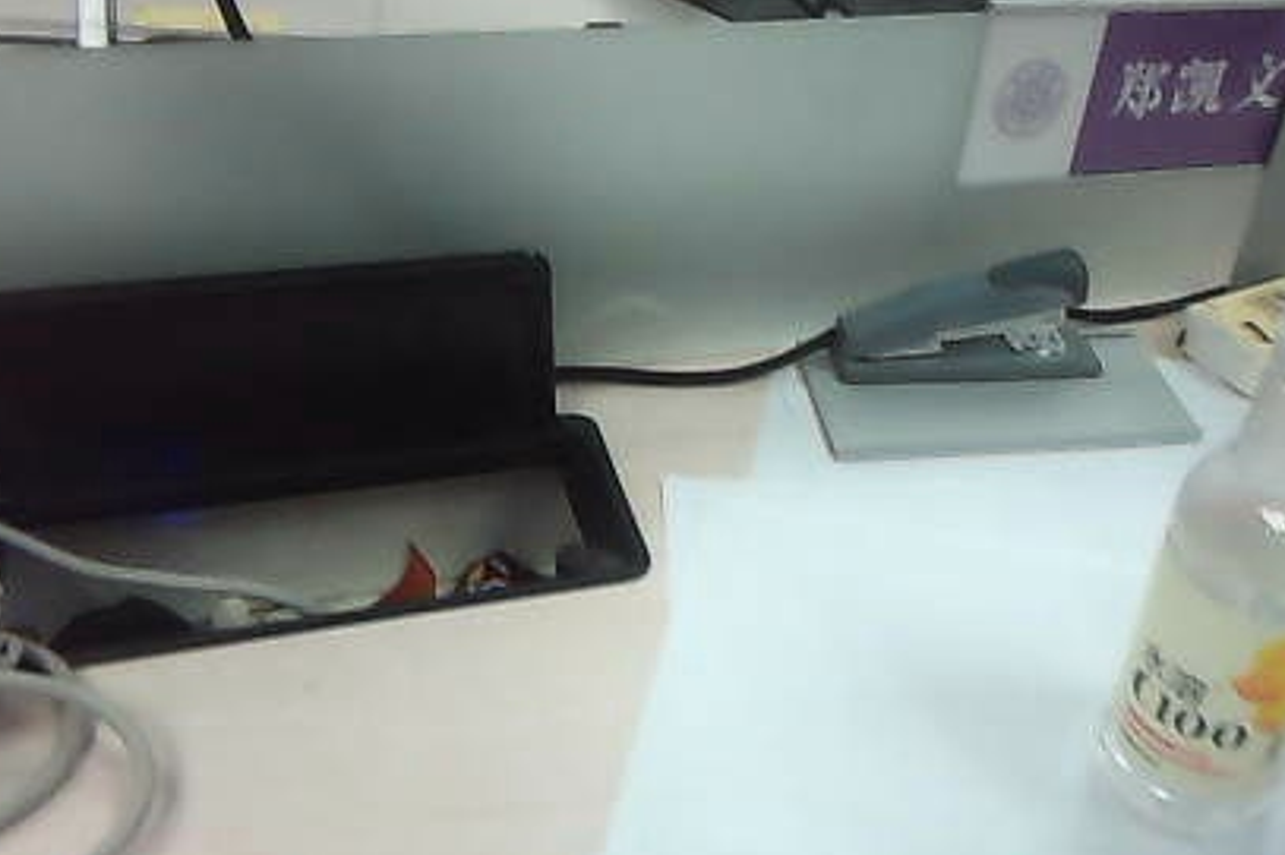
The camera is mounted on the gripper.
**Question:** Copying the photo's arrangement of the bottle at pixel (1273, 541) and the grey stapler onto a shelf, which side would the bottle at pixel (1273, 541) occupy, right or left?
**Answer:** right

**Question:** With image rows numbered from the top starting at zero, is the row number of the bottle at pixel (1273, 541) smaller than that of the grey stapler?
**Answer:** no

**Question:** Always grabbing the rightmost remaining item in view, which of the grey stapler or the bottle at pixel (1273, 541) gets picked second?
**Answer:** the grey stapler

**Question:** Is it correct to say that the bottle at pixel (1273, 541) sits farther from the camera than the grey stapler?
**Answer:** no

